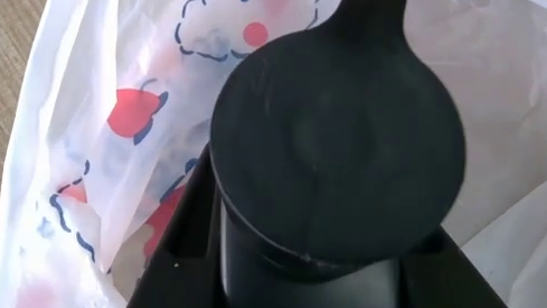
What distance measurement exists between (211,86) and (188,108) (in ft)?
0.06

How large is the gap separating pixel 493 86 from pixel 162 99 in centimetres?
17.9

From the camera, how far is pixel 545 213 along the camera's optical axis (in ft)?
0.61

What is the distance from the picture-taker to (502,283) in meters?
0.18

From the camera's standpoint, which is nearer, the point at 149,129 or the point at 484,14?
the point at 149,129

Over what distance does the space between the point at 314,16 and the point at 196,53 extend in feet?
0.22

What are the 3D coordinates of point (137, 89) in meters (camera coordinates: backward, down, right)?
(-0.162, -0.029, -0.061)

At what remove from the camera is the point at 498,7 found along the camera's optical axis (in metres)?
0.22

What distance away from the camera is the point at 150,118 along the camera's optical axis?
0.525 ft

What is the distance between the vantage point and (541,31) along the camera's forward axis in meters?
0.22

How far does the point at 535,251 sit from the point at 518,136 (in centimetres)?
6.1

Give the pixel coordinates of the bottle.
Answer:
[335, 156]

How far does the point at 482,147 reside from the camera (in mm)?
200

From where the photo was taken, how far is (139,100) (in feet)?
0.53

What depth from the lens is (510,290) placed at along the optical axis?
0.17 m

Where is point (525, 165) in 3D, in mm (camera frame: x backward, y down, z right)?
(-197, 6, 132)

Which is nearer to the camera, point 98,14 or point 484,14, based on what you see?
point 98,14

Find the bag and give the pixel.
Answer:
(112, 132)
